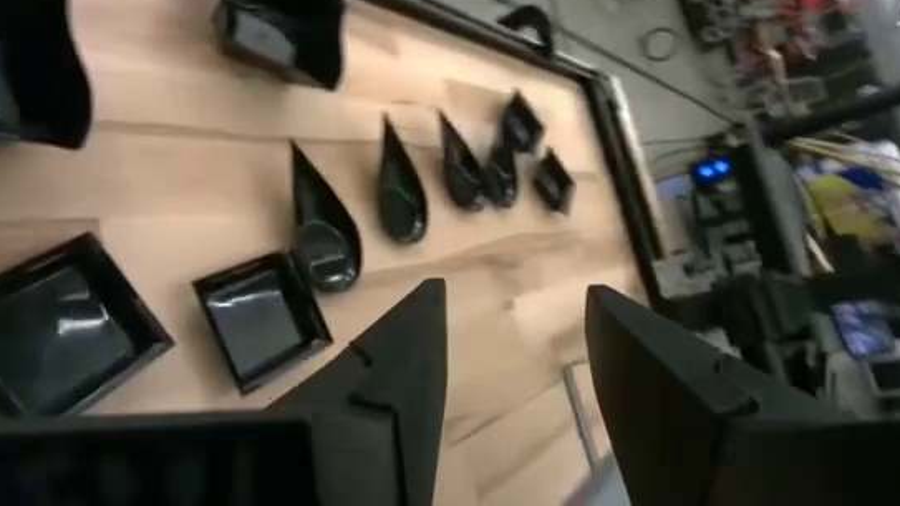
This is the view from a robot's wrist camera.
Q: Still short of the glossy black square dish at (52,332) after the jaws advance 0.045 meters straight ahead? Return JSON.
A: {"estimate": true}
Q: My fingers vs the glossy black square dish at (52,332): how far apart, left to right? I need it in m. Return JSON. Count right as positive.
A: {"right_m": -0.168}
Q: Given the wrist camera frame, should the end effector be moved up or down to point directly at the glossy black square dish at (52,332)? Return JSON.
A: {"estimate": "down"}
